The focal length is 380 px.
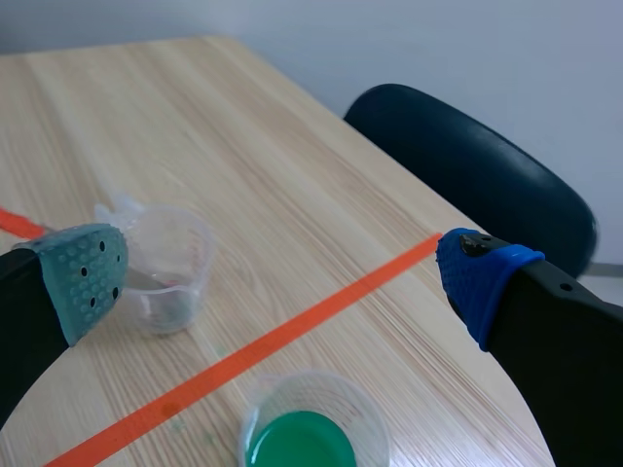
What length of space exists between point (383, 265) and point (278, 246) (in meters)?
0.123

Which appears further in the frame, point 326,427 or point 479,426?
point 479,426

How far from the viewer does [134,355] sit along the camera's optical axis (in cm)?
32.9

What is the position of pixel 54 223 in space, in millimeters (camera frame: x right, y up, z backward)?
(-287, 9, -411)

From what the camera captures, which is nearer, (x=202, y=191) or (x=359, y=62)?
(x=202, y=191)

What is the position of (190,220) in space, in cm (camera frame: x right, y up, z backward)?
(-11.3, 1.0, -33.9)

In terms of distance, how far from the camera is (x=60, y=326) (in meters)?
0.089

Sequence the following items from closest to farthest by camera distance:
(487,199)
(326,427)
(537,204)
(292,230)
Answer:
(326,427) < (292,230) < (537,204) < (487,199)

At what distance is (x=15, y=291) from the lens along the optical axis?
0.077 m

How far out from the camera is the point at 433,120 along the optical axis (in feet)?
1.941

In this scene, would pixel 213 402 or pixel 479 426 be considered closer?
pixel 213 402

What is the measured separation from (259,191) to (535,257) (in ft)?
1.430

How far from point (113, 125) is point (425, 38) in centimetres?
65.9

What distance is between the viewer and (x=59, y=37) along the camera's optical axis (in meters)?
0.792

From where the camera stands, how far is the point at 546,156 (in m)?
1.064

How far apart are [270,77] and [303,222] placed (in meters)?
0.378

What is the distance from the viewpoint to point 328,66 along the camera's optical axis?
86.1 cm

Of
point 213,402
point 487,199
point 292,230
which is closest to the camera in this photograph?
point 213,402

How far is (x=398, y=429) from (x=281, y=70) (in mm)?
775

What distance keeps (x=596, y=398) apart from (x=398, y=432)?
0.295 metres

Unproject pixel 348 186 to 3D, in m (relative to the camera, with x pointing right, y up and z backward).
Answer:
(0.043, 0.063, -0.535)

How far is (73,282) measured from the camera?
0.090 m

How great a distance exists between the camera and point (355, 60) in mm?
852
